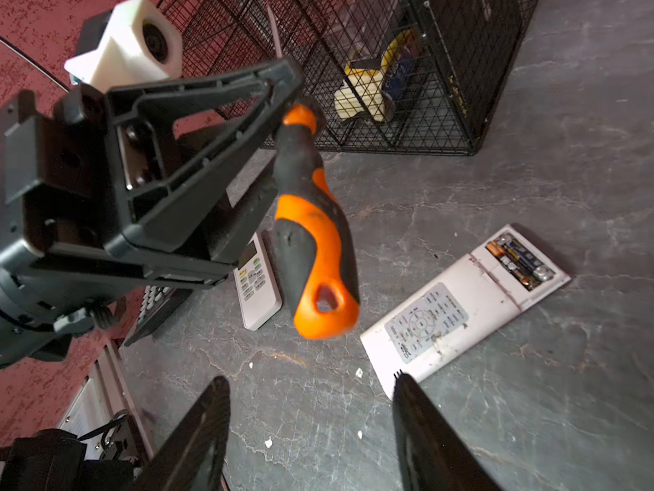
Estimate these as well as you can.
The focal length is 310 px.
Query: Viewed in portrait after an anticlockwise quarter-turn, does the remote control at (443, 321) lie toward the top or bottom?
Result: top
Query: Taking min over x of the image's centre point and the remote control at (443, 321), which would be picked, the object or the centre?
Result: the centre
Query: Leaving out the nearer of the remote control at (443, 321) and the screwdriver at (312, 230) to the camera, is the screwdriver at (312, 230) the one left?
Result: no
